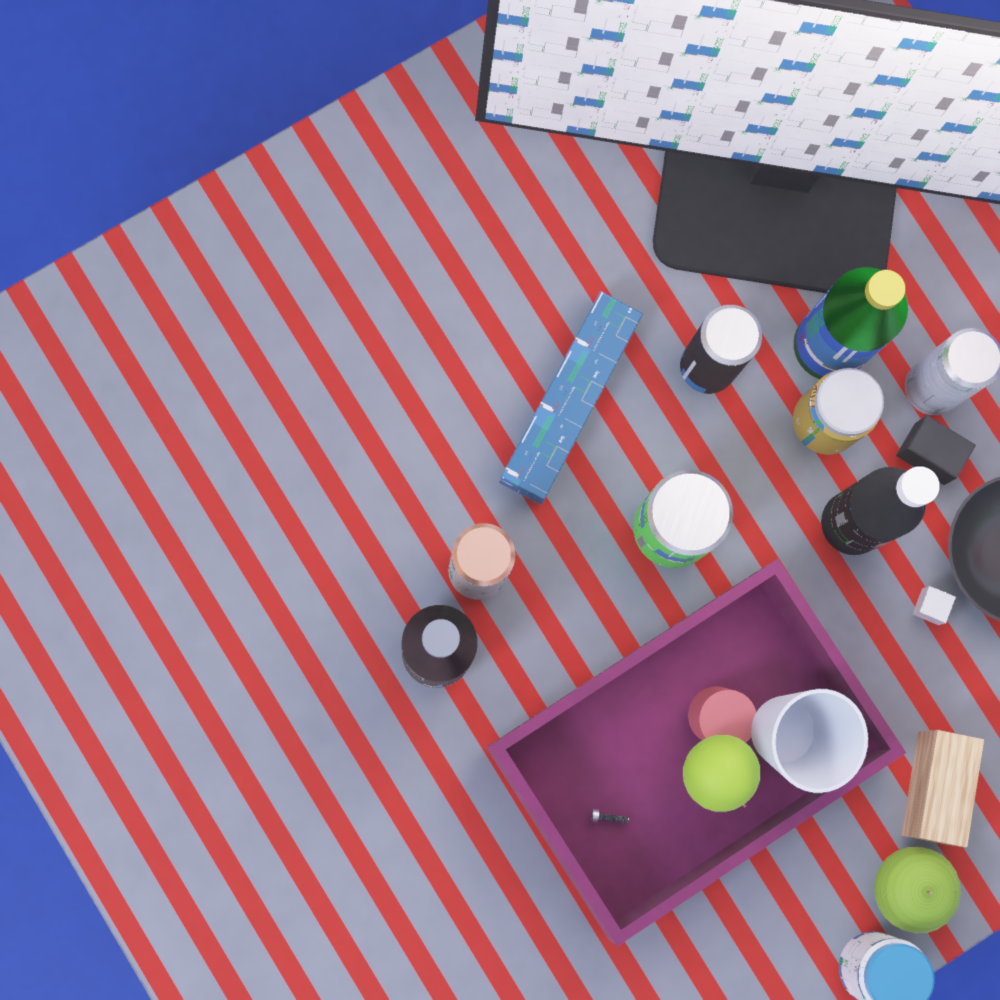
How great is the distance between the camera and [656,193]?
1.793 meters

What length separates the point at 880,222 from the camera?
1790mm

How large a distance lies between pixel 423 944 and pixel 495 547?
0.366 metres

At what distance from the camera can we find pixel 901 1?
6.011 ft

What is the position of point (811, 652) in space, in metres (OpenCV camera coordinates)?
(0.279, 0.137, 1.718)

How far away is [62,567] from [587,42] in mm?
661

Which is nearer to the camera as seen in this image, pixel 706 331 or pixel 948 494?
pixel 706 331

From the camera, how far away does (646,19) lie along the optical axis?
1427 mm

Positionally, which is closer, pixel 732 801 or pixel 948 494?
pixel 732 801

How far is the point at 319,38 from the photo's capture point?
250.9cm

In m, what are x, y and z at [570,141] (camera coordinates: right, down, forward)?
(0.066, -0.336, 1.796)

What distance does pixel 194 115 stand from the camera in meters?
2.486

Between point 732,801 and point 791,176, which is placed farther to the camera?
point 791,176

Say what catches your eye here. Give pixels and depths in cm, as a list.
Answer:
- bottle (438,645): 153.9 cm
- box (570,398): 172.5 cm

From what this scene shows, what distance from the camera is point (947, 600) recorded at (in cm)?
172.6

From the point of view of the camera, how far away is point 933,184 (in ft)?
5.537

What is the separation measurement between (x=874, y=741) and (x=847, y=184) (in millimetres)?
518

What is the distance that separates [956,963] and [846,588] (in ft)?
2.758
